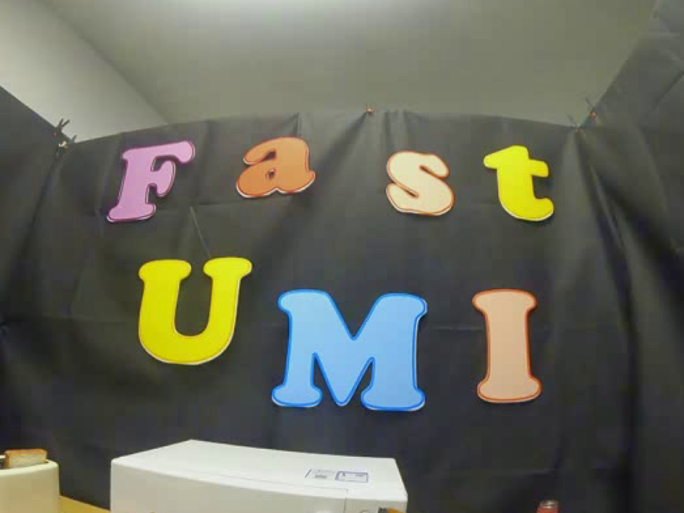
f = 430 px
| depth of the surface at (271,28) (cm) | 210 |
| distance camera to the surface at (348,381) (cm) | 89 |
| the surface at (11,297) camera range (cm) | 101 |
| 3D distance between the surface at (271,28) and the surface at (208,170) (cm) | 151 |
